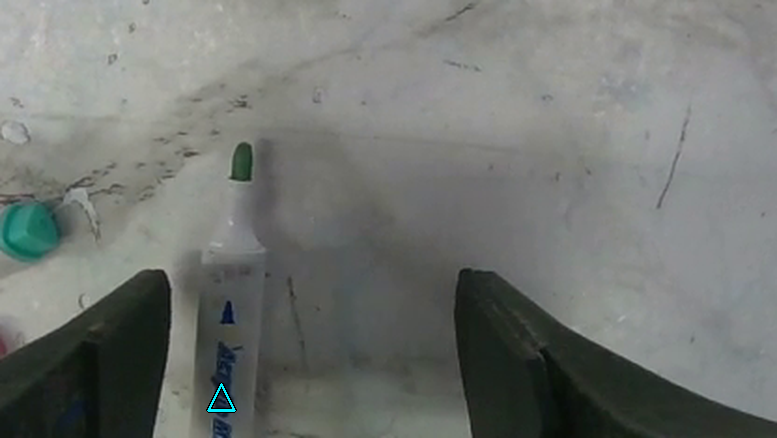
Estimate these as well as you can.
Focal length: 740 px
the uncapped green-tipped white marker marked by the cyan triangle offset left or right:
left by 2.0 cm
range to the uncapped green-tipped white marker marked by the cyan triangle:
15.5 cm
